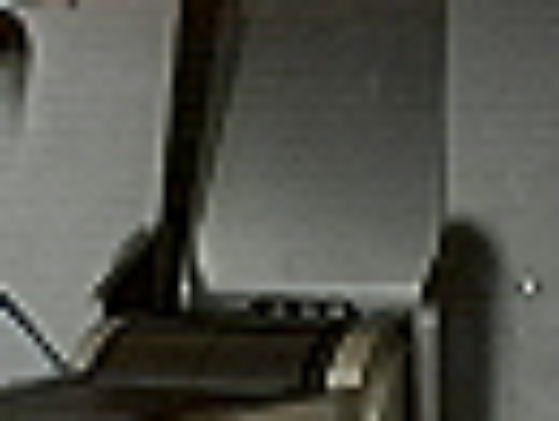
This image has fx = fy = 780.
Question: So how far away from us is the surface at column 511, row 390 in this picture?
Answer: approx. 37.8 cm

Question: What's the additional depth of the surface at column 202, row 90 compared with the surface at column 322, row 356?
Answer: approx. 17.3 cm

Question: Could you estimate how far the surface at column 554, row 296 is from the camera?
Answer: approx. 38.0 cm

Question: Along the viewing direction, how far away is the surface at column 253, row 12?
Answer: approx. 55.2 cm

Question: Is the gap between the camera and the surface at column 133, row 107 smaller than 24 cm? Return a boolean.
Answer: false

